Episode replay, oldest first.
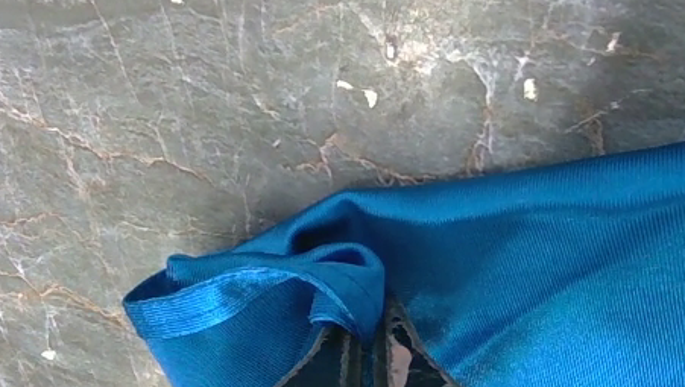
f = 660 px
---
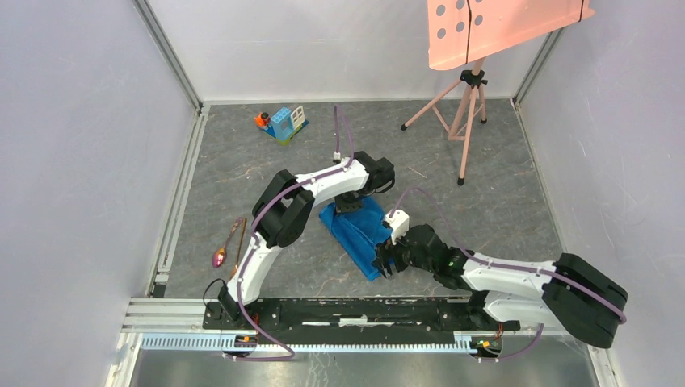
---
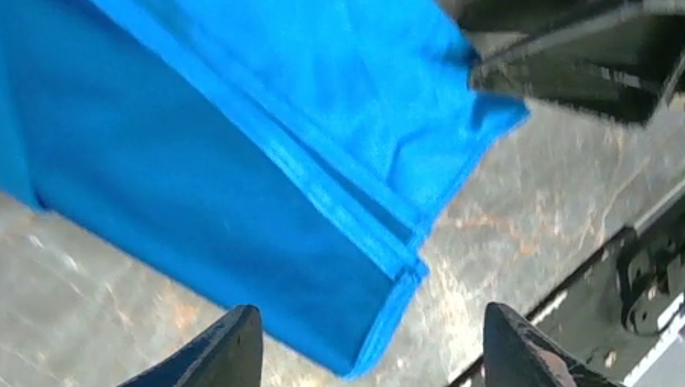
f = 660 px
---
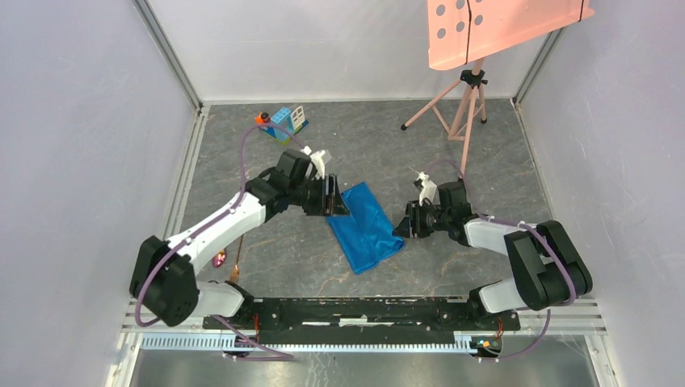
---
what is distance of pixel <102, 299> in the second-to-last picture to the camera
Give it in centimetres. 24.9
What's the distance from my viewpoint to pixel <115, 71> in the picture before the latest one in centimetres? 23.1
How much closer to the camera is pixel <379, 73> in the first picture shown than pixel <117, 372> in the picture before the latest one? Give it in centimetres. 12.8
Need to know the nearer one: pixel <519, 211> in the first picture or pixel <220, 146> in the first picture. pixel <519, 211> in the first picture
